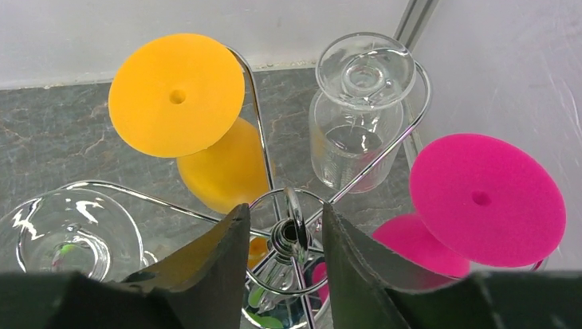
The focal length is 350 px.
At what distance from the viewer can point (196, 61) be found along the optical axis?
195mm

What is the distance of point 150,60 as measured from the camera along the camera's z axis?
0.638ft

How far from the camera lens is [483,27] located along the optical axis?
1.367ft

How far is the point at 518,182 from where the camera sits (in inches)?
7.03

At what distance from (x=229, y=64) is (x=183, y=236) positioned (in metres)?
0.361

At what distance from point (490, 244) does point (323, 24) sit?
0.487 metres

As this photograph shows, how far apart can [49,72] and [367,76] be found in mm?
591

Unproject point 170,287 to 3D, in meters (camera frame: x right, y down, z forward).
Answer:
(-0.022, 0.023, 0.062)

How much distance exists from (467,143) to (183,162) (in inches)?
7.41

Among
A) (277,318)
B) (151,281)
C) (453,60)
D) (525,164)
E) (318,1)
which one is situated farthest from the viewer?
(318,1)

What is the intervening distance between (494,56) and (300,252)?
0.373m

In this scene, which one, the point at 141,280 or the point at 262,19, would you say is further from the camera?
the point at 262,19

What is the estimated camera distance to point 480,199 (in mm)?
178

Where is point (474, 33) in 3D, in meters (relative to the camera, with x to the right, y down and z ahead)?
(0.231, -0.165, 0.435)

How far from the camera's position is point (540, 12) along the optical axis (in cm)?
33.6

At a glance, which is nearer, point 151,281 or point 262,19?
point 151,281

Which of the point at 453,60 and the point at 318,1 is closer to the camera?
the point at 453,60

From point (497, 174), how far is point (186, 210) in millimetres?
418

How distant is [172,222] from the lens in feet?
1.641

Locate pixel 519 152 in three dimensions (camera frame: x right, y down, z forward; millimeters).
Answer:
(125, -6, 188)

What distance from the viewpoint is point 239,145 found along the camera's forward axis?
10.21 inches

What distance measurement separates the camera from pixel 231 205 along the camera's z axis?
284mm

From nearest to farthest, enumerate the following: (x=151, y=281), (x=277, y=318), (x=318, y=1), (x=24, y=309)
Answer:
(x=24, y=309), (x=151, y=281), (x=277, y=318), (x=318, y=1)
